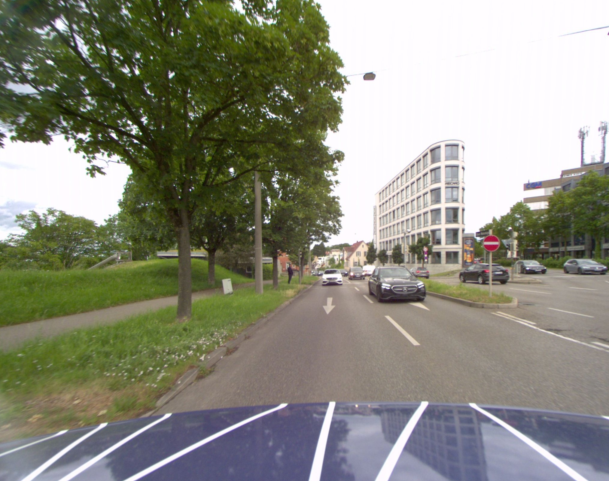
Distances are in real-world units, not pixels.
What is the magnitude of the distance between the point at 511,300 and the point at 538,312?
9.92 feet

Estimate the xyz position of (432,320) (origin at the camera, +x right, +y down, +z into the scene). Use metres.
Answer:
(3.80, 2.34, 7.49)

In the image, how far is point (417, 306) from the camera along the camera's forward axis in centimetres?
1008

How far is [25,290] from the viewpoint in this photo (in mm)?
10441

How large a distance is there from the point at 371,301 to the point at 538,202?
7810cm

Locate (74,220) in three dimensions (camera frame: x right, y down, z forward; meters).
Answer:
(-40.71, -3.32, 54.40)

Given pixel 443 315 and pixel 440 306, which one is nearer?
pixel 443 315

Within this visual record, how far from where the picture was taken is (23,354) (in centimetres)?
494

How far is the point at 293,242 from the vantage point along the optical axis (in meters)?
17.6

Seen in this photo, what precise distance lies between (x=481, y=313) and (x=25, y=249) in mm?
59460

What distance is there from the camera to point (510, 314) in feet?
24.9

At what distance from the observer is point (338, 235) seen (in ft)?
104

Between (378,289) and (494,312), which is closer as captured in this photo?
(494,312)

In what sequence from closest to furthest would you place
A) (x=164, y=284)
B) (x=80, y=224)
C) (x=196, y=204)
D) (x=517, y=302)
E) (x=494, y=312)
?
1. (x=196, y=204)
2. (x=494, y=312)
3. (x=517, y=302)
4. (x=164, y=284)
5. (x=80, y=224)

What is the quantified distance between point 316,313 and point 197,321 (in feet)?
12.8

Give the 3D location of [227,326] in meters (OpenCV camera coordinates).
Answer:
(-1.88, 2.17, 6.91)

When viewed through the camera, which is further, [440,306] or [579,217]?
[579,217]

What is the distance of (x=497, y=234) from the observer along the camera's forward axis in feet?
224

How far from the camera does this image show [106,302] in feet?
36.5

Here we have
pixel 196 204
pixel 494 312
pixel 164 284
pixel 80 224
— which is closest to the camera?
pixel 196 204

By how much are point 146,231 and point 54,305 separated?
278 inches

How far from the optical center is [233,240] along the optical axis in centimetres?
2514

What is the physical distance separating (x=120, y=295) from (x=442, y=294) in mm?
14025
